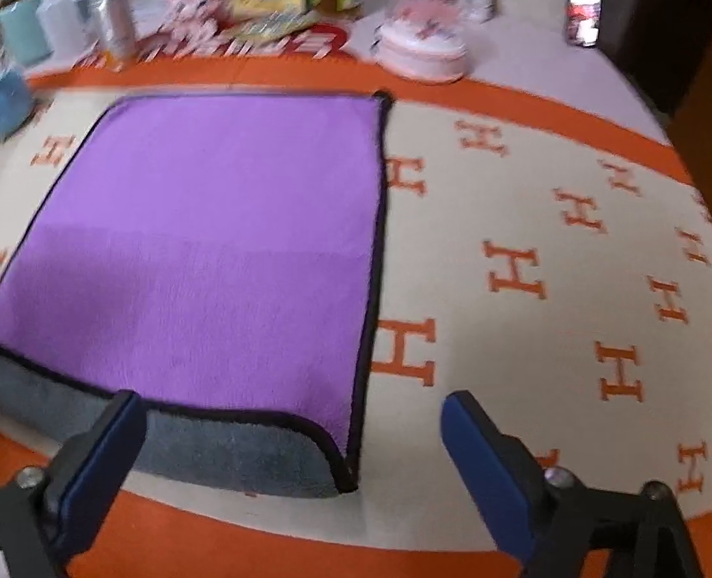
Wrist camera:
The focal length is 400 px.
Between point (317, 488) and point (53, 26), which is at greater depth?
point (53, 26)
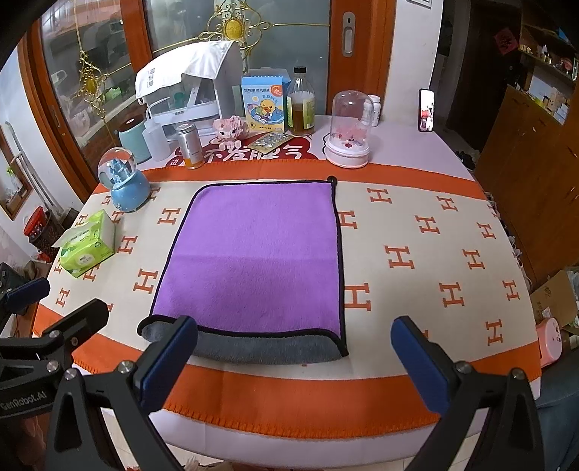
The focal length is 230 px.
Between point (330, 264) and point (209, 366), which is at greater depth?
point (330, 264)
